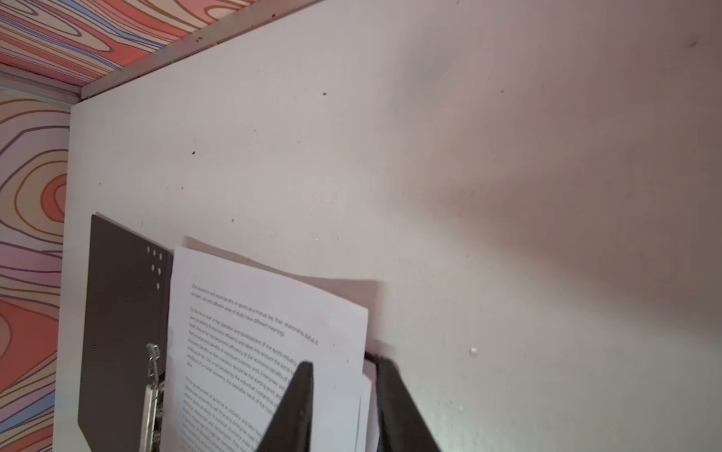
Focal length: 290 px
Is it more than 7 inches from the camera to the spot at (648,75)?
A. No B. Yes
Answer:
A.
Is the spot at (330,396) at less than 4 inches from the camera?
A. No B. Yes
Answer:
A.
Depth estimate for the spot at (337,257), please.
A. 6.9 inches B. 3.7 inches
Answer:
A.
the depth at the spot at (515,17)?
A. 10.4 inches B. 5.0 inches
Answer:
B.
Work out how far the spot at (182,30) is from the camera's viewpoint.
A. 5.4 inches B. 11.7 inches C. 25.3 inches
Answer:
B.
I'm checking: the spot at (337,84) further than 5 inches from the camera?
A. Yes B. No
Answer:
A.
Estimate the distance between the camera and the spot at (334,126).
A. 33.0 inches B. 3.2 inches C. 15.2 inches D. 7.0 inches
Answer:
D.
